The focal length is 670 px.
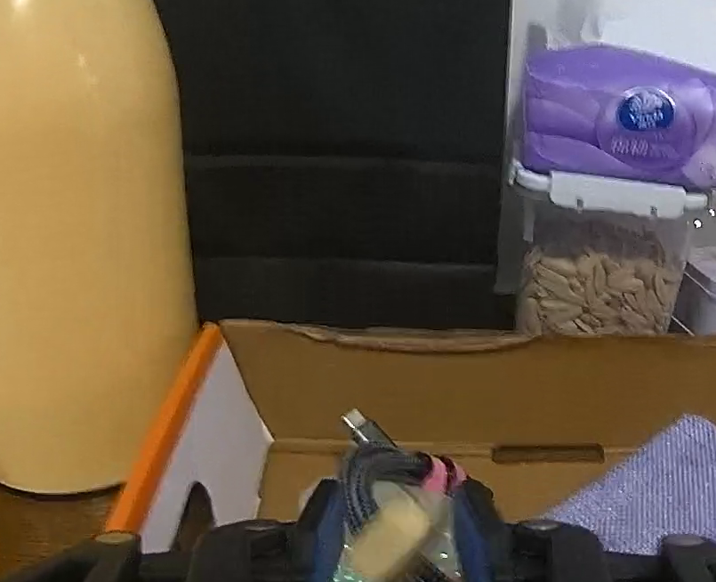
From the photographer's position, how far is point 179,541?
0.205 meters

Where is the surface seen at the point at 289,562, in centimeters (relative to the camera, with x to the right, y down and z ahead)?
(-1.1, 4.2, 9.7)

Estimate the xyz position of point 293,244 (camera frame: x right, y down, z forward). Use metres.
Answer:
(-0.038, -0.028, 0.398)

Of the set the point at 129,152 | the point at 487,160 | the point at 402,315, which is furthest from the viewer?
the point at 402,315

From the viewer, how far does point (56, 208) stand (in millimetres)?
245

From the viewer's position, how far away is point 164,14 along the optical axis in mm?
352

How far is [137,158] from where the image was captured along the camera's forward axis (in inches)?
10.50

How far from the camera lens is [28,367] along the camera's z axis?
0.262 metres

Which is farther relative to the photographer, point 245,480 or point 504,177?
point 504,177

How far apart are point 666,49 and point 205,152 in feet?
0.944

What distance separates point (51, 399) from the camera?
26.8 cm

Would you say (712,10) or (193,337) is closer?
(193,337)

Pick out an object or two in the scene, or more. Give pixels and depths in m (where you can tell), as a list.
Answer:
- tan tag (397, 527)
- box (521, 374): 0.301 m

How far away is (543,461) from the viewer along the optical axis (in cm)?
31.3

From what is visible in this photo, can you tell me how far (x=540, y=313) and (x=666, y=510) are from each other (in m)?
0.200

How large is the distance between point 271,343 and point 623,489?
6.44 inches

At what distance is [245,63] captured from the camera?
14.21 inches

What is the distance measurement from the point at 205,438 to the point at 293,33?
22.7 cm
